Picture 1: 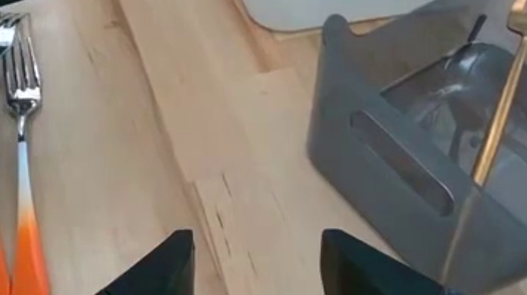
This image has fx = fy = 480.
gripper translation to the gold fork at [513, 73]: 150 millimetres right / 11 millimetres up / 167 millimetres forward
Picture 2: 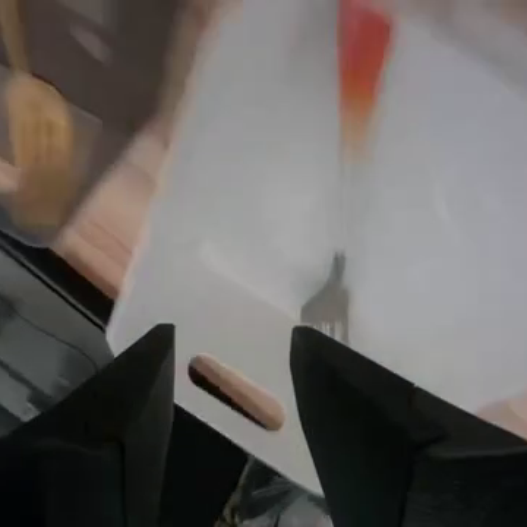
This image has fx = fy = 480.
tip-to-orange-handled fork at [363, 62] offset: 47 millimetres right / 67 millimetres up / 82 millimetres forward
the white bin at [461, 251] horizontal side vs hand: right
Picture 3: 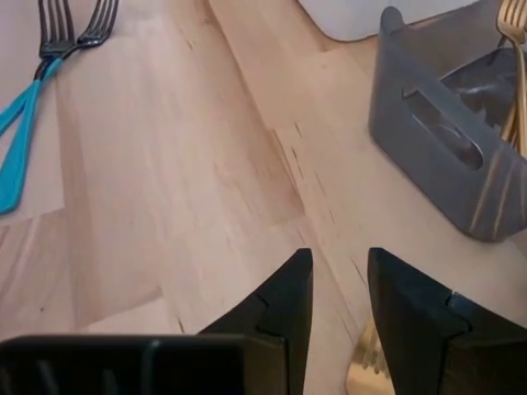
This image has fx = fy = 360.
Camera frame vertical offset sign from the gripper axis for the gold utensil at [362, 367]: down
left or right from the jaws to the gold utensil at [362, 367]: right
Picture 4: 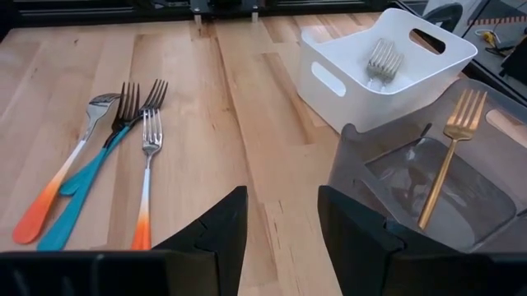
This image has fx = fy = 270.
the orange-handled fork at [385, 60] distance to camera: 392 millimetres
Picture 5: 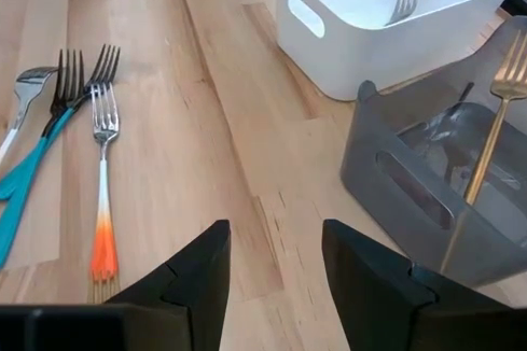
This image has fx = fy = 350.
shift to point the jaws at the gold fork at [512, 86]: 192 millimetres right / 24 millimetres up
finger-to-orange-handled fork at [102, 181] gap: 197 millimetres
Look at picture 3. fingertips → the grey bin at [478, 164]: 119 millimetres
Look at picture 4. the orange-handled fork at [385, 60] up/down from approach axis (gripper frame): 41 millimetres up
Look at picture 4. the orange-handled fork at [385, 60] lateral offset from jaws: 171 millimetres right
